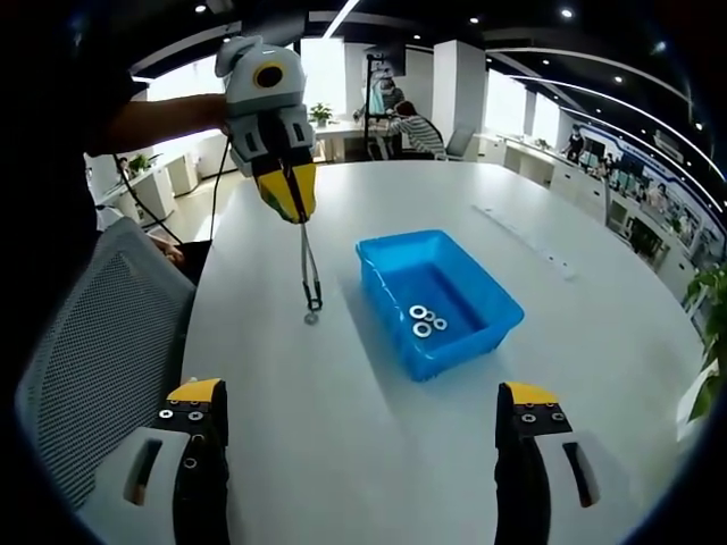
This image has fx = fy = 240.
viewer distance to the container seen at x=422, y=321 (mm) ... 252
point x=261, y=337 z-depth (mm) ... 235
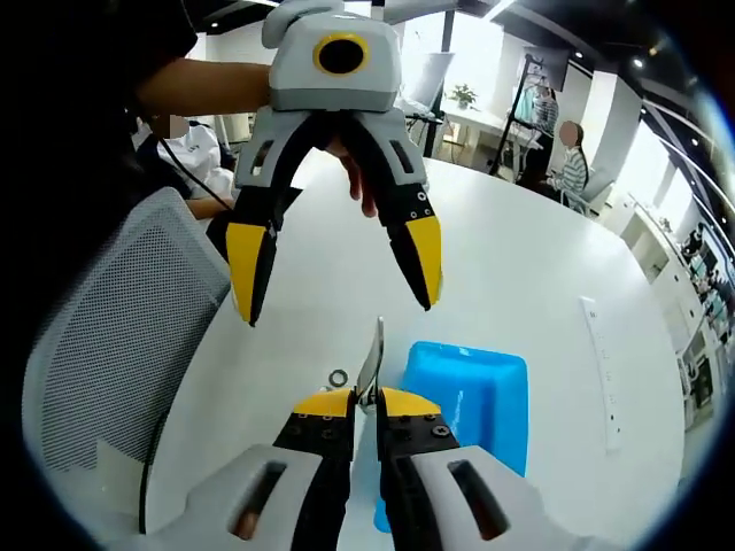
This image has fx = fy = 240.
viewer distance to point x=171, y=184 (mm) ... 572
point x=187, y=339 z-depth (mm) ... 237
